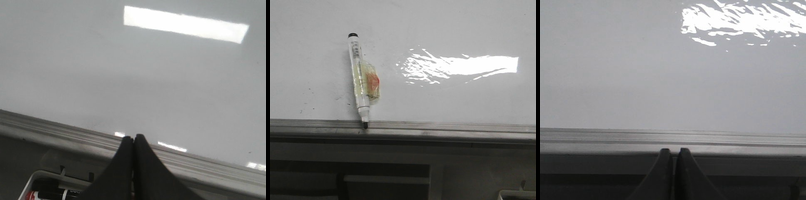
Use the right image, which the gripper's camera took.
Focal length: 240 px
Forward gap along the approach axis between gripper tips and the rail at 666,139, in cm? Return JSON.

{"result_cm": 6.4}

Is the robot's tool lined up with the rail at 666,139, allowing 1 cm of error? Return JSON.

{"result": false}

